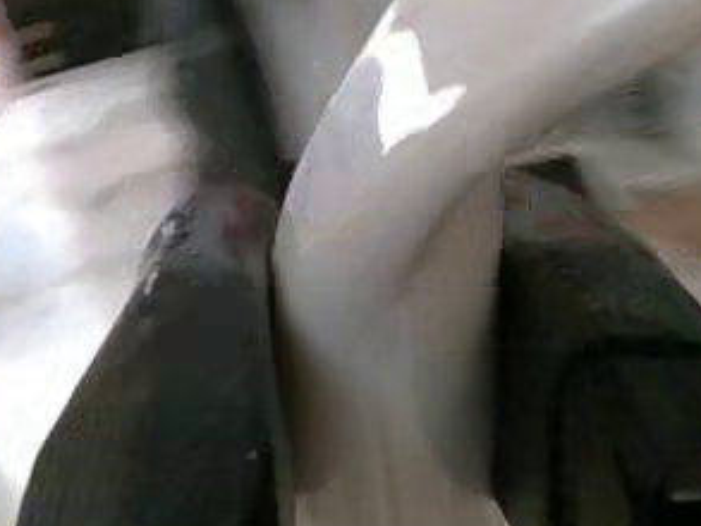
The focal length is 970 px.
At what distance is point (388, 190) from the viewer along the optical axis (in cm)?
6.6

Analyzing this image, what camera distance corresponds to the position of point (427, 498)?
0.086 metres

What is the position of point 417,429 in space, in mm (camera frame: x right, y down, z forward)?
(5, 13, 79)

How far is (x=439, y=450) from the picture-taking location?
82 mm

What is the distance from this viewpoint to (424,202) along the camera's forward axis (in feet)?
0.218

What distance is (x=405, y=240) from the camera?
6.7 centimetres

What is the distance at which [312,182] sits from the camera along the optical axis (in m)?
0.072

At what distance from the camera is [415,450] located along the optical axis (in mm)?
81

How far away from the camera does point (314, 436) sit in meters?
0.081

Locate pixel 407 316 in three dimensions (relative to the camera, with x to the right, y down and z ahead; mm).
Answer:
(4, 4, 71)

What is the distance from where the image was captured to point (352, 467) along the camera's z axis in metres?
0.082
